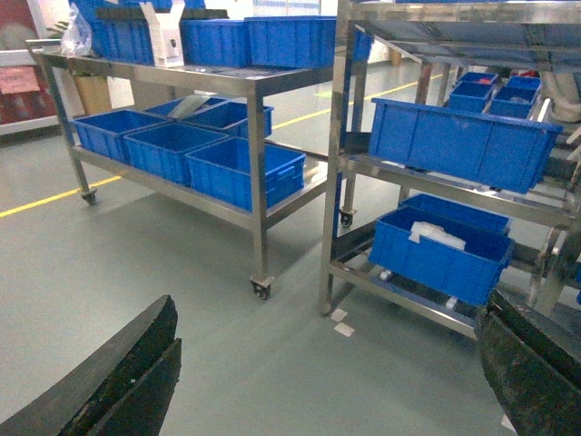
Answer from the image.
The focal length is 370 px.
Input: Measure how much further back the spot at 127,48 is relative to the spot at 408,112. Reply in plain English.
Output: The range offset of the spot at 127,48 beyond the spot at 408,112 is 0.61 m.
Input: which of the spot at 316,72 and the spot at 566,48 does the camera see from farther away
Reply in plain English.
Output: Depth comparison of the spot at 316,72 and the spot at 566,48: the farther is the spot at 316,72.
Input: distance camera the spot at 142,64
Reply in plain English.
Output: As far as I can tell, the spot at 142,64 is 1.59 m from the camera.
Input: Is the camera closer to the spot at 379,100 than to the spot at 47,67? (Y/N)
Output: Y
